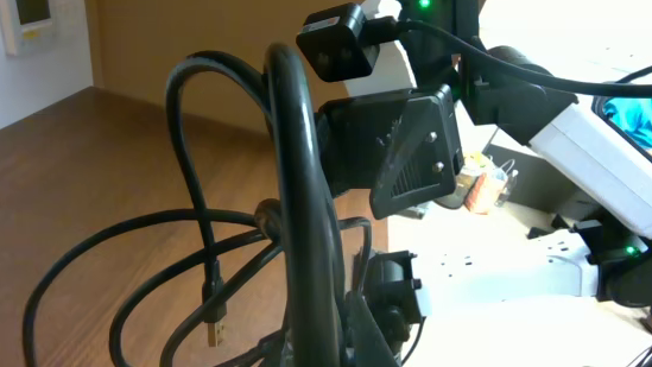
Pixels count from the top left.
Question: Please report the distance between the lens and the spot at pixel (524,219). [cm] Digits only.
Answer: 269

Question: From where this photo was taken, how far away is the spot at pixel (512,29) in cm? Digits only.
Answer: 199

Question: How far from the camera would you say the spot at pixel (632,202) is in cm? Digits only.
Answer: 36

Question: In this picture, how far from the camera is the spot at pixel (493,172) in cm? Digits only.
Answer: 246

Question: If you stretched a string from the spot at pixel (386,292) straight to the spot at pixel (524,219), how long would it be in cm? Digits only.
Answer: 261

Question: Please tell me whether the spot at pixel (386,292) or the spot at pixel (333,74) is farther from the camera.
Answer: spot at pixel (386,292)

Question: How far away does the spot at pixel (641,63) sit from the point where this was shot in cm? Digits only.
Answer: 196

